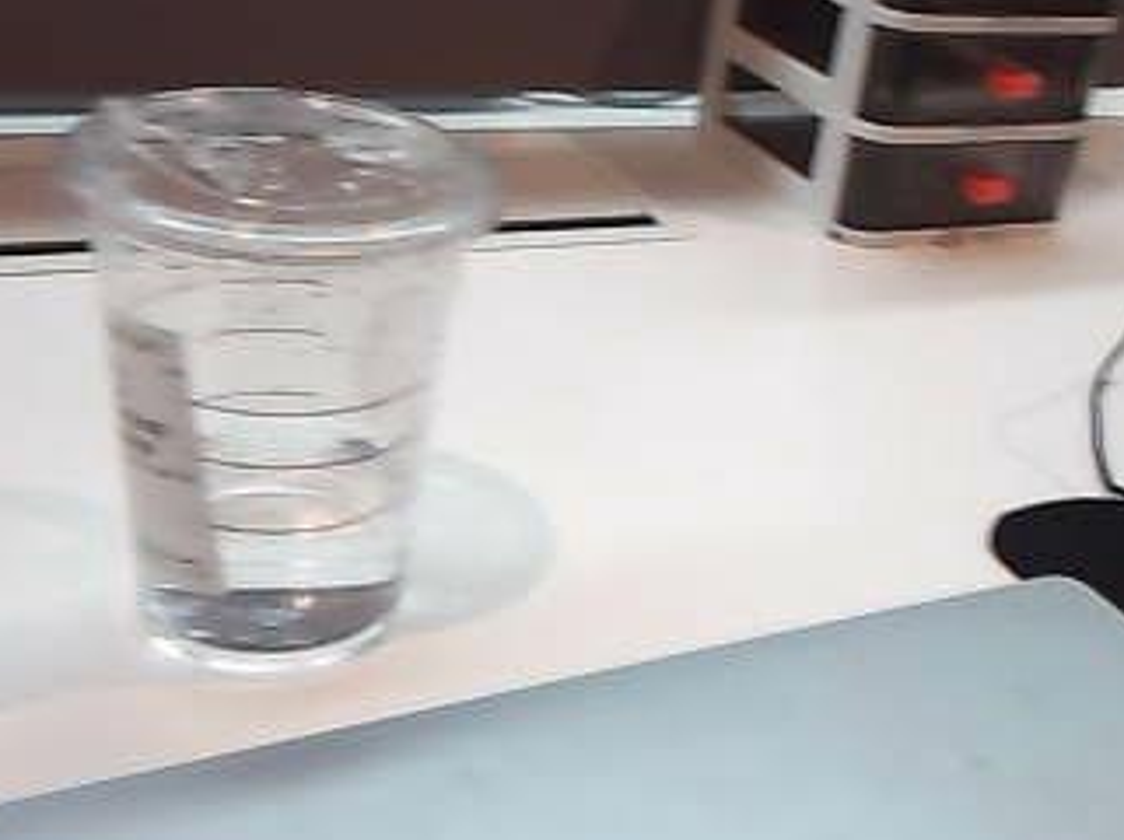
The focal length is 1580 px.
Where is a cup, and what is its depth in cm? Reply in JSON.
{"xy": [281, 232], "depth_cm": 32.3}
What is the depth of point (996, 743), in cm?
37.0
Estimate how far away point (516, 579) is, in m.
0.443
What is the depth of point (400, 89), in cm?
76.4
